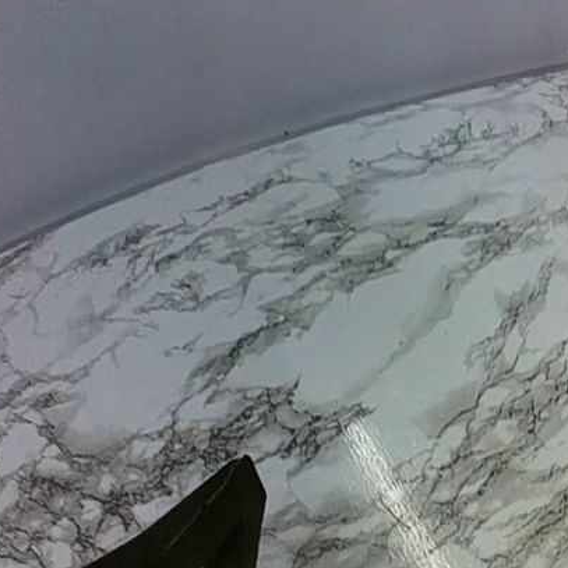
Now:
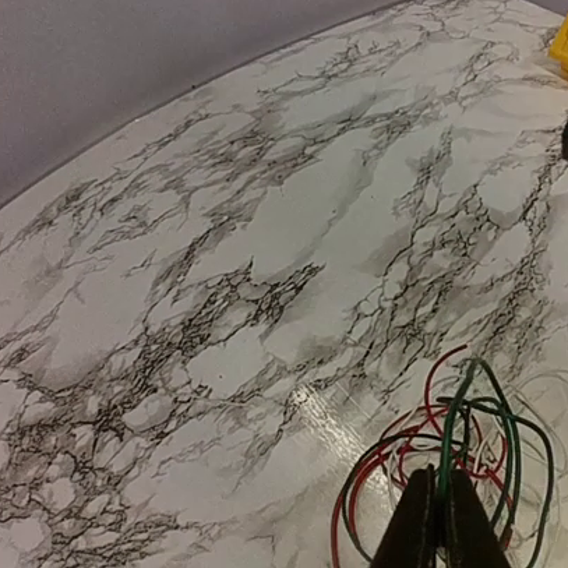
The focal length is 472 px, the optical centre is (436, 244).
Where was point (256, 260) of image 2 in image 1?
[302, 381]
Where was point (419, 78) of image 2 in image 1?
[530, 183]
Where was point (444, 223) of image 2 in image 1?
[518, 387]
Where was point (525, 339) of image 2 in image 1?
[567, 545]
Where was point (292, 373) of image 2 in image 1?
[311, 523]
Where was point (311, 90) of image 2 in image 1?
[409, 173]
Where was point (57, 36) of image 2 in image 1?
[141, 62]
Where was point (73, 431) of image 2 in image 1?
[82, 502]
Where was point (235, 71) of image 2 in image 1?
[331, 129]
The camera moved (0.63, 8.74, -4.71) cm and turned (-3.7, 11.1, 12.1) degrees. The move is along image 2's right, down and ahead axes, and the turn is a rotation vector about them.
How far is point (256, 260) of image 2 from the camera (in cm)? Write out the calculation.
Match in image 1: (302, 381)
Lens distortion: too large to triangulate
Depth ~ 34.3 cm
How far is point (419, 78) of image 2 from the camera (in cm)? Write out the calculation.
Match in image 1: (530, 183)
Lens distortion: too large to triangulate
Depth ~ 51.0 cm
